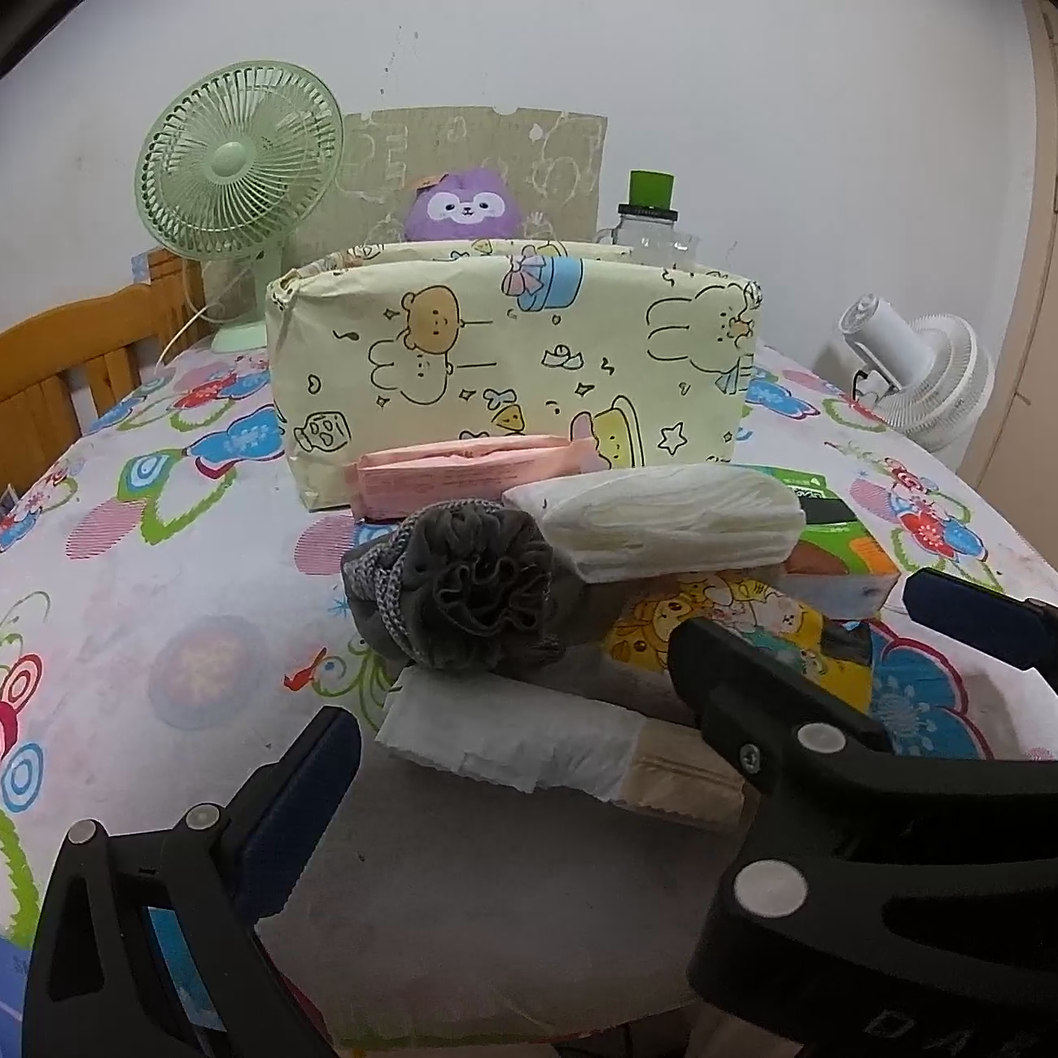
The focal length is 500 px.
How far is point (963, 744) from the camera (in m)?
0.122
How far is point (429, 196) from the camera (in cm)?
45.5
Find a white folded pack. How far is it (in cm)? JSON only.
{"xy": [666, 513], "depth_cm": 12.4}
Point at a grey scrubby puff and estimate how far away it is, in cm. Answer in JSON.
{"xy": [471, 587], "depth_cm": 10.6}
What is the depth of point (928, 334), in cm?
61.5
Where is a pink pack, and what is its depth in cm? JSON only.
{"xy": [463, 481], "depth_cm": 17.8}
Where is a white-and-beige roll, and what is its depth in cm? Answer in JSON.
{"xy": [553, 749], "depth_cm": 9.9}
